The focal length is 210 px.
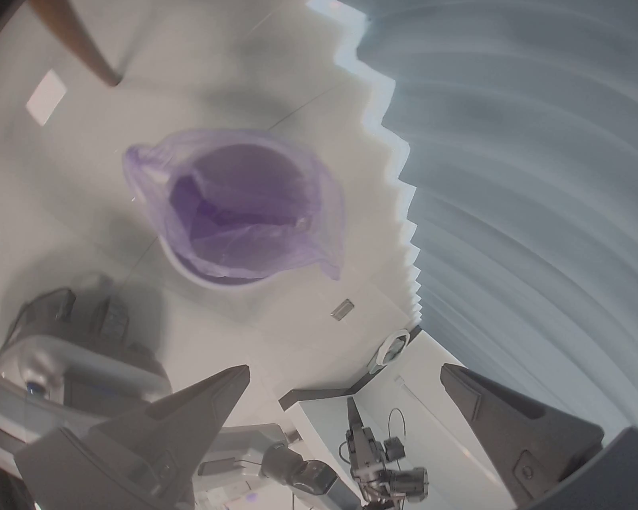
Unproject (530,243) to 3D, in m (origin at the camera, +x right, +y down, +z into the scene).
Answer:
(0.547, -0.040, 0.378)

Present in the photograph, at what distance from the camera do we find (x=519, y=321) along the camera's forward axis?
22.75 inches

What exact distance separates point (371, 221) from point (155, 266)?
0.751 metres

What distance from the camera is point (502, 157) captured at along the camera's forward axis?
12.96 inches

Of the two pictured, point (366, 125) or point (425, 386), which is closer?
point (366, 125)

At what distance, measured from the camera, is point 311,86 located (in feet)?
1.394

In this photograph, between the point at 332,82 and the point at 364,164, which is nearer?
the point at 332,82

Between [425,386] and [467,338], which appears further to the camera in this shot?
[425,386]

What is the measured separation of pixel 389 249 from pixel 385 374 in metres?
1.528

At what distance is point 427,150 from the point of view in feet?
1.668

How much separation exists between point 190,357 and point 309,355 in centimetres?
61.5

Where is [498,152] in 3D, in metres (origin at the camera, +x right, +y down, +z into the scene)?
(0.390, -0.238, 0.335)

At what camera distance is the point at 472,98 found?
0.326 meters

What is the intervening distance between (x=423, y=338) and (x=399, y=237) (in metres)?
1.490

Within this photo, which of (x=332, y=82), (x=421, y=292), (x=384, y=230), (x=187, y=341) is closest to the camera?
(x=332, y=82)

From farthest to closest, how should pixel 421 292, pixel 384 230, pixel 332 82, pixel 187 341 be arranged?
pixel 421 292 > pixel 384 230 > pixel 187 341 > pixel 332 82

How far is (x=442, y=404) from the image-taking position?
56.39 inches

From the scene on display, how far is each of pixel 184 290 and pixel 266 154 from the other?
0.476 meters

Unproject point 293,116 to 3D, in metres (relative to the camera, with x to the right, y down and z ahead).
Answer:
(-0.068, -0.332, 0.448)

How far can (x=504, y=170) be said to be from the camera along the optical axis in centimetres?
33.3

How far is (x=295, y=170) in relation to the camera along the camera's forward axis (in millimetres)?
323

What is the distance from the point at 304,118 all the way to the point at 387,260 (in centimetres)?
76.8

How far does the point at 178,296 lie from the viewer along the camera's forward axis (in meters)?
0.543
